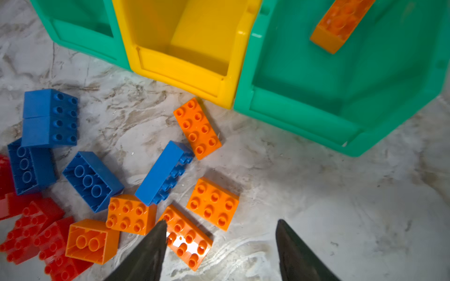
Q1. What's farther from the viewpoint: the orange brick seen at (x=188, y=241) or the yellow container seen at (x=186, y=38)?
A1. The yellow container

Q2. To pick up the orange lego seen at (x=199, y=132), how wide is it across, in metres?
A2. About 0.032 m

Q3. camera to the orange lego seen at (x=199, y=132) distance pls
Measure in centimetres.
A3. About 18.3 cm

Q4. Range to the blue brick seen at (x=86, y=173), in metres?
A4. About 0.188 m

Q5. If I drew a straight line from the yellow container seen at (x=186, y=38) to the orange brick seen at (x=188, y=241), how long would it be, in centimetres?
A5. About 22.7 cm

